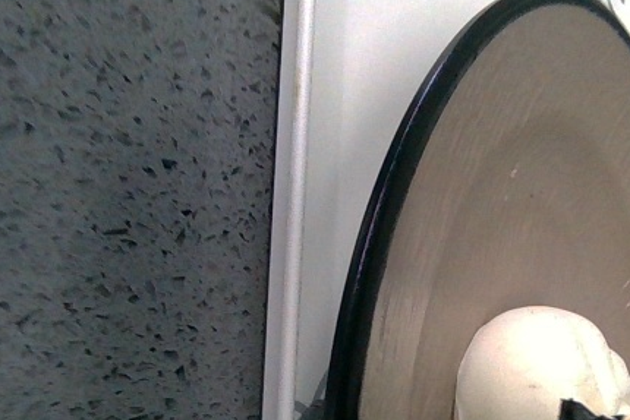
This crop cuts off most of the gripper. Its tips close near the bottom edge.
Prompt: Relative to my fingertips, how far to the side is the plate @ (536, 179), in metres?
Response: right 0.03 m

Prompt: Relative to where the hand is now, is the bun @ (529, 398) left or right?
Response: right

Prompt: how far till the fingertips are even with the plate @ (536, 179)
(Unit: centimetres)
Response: 8 cm

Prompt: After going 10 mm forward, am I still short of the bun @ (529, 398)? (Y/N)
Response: Y

